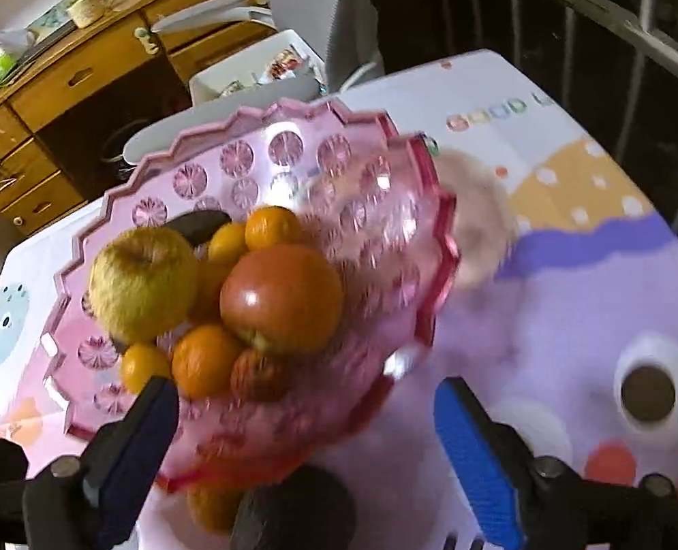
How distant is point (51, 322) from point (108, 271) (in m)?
0.089

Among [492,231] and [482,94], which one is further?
[482,94]

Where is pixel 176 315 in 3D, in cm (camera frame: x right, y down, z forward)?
(-9.0, 2.3, 22.0)

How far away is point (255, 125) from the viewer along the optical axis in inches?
12.14

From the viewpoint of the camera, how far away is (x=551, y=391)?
0.206 meters

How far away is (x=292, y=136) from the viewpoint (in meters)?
0.301

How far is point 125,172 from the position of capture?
4.452 feet

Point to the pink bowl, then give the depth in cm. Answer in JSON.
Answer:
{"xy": [373, 211], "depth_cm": 26.5}

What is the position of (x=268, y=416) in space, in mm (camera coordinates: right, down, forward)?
(-36, 73, 205)

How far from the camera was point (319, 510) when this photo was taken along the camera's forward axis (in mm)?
161

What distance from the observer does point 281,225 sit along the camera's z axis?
271 mm

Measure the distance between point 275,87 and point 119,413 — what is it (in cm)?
36.6

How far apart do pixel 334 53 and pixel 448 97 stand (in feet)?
0.641

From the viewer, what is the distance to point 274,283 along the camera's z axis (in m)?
0.214

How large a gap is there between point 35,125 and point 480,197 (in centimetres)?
125.7

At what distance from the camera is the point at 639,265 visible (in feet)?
0.746

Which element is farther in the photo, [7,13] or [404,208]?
[7,13]

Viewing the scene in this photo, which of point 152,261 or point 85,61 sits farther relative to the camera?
point 85,61

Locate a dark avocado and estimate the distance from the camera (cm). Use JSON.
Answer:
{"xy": [291, 531], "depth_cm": 15.5}
